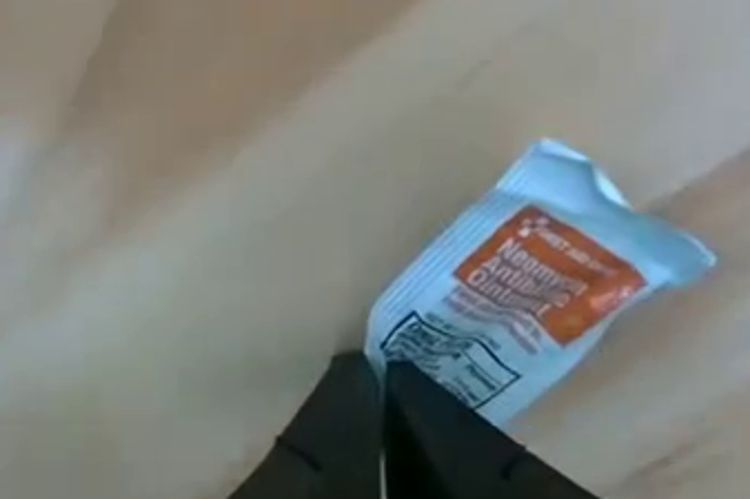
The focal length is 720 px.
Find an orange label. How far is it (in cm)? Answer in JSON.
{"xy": [540, 269], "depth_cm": 10.4}
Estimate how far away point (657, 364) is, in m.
0.13
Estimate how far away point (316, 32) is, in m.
0.09
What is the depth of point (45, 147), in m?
0.09
